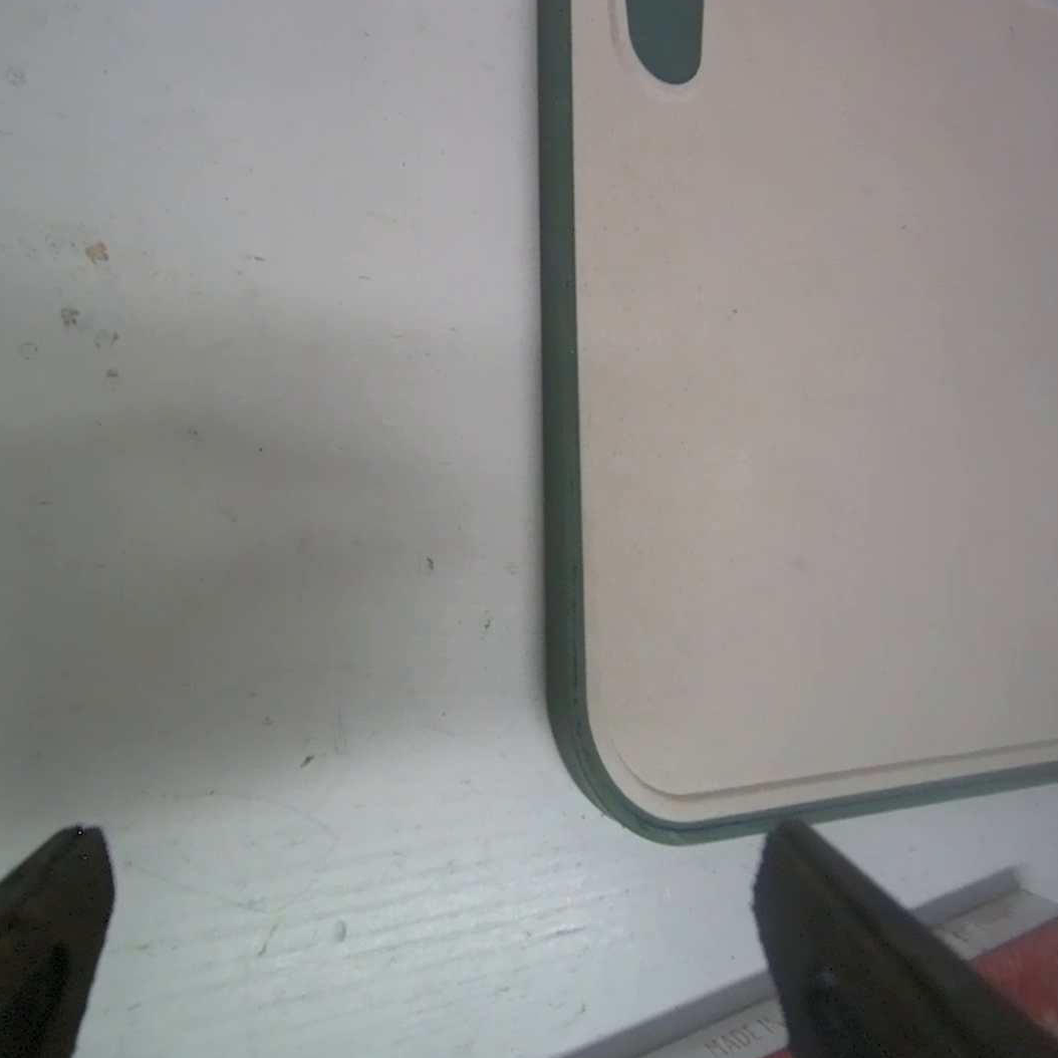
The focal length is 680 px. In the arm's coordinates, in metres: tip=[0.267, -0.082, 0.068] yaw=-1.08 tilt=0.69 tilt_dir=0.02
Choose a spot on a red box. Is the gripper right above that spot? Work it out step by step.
Red box: pixel (1028, 964)
Where the gripper would land: (345, 749)
Gap right in the image: about 0.208 m
Gap up in the image: about -0.074 m
Image right, in the arm's axes = (cos(yaw), sin(yaw)) = (cos(-1.08), sin(-1.08)) = (0.471, -0.882)
Image up, in the arm's axes = (-sin(yaw), cos(yaw)) = (0.882, 0.471)
Move = gap right * image right + gap up * image up = 0.208 * (0.471, -0.882) + (-0.074) * (0.882, 0.471) = (0.033, -0.218) m
New position = tip + move = (0.267, -0.082) + (0.033, -0.218) = (0.300, -0.300) m
Length of the move = sqrt(0.033^2 + (-0.218)^2) = 0.220 m
Lined up (within 0.02 m)? 0.220 >= 0.02, so no
